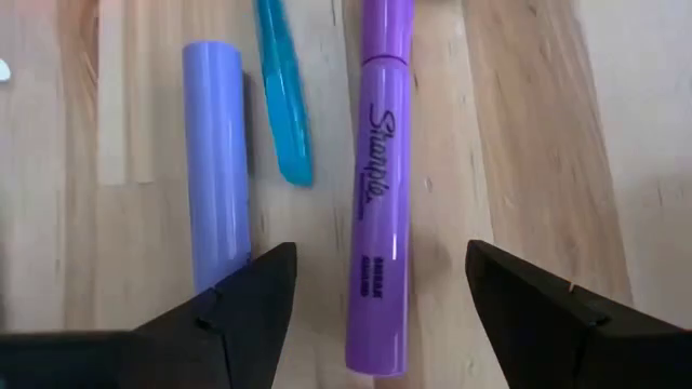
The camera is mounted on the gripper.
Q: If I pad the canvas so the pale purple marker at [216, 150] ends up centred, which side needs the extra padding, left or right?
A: Left.
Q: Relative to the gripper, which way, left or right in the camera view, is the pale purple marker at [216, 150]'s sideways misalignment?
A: Left.
